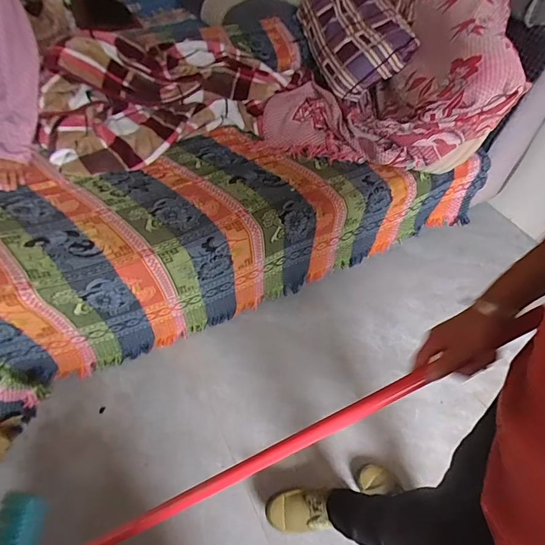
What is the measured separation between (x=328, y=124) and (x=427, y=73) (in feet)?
1.129

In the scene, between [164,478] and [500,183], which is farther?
[500,183]

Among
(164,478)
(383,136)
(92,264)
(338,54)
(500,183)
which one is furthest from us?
(500,183)

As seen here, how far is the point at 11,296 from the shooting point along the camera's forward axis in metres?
0.853

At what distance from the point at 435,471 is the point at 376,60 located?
1313mm

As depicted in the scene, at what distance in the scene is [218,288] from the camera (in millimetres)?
1146

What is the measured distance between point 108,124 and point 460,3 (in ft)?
3.872

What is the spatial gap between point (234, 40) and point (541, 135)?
4.057 ft

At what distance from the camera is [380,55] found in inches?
52.28

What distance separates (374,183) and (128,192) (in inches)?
29.17

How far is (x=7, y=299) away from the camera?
0.848 m

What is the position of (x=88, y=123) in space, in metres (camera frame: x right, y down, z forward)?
(-0.559, -0.452, 1.175)

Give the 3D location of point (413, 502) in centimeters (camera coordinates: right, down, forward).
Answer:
(25.0, 40.7, 68.5)

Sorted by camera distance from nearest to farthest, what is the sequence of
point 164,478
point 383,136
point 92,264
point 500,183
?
point 92,264 < point 164,478 < point 383,136 < point 500,183

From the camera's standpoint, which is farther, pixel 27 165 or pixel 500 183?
pixel 500 183

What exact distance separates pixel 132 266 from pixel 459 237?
54.62 inches

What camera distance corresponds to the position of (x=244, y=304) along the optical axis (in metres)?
1.272

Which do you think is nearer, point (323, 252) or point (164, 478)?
point (164, 478)

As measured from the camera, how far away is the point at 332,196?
1.177 meters

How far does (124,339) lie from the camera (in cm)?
111.7

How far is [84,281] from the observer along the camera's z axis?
903 mm

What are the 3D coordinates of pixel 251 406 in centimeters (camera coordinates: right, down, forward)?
(-6.3, 39.9, 115.6)

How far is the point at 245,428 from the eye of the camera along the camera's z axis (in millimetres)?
1113
